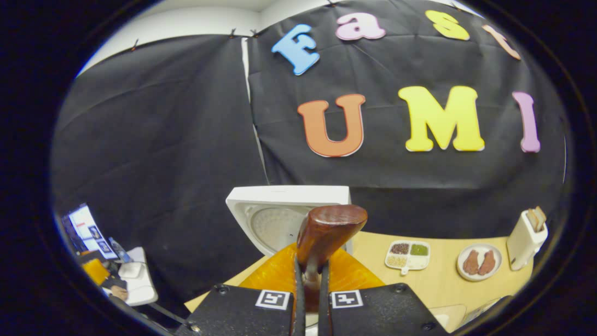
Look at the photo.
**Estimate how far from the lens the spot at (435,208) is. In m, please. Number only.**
0.581

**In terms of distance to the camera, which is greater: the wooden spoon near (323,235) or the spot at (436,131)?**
spot at (436,131)

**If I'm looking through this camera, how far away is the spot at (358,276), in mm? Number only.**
82

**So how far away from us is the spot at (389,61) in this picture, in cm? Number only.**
55.4

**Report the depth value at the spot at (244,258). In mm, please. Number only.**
1163

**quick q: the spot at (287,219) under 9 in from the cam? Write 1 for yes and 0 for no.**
0

